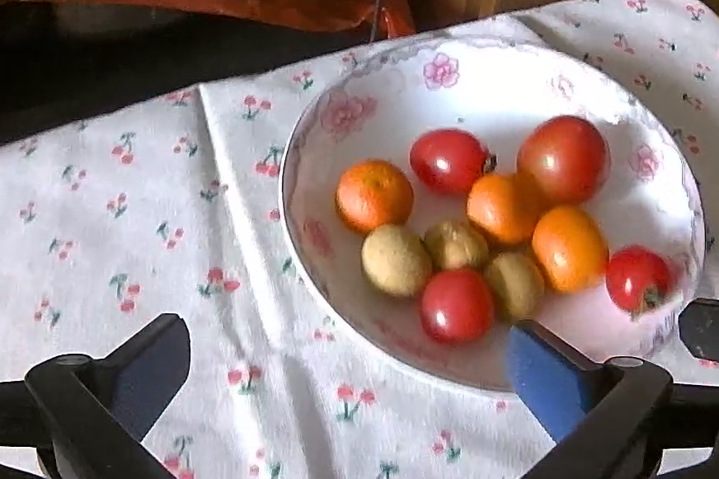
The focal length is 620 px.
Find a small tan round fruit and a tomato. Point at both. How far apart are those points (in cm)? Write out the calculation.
Small tan round fruit: at (397, 264), depth ~ 22.3 cm
Tomato: at (566, 156), depth ~ 24.3 cm
Difference across the image ~ 8.3 cm
Depth difference = 24.3 - 22.3 = 2.0 cm
Straight-line distance = sqrt(difference across the image**2 + depth difference**2) = sqrt(8.3**2 + 2.0**2) = 8.5 cm
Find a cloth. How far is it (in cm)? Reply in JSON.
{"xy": [25, 253], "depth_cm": 25.7}
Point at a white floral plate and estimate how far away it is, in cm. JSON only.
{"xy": [498, 89], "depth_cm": 29.9}
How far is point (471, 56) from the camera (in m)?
0.297
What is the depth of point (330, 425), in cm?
21.6
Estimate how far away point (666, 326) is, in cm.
20.4
